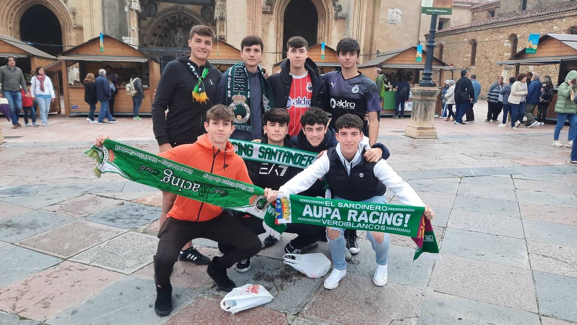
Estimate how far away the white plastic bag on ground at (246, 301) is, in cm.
264.3
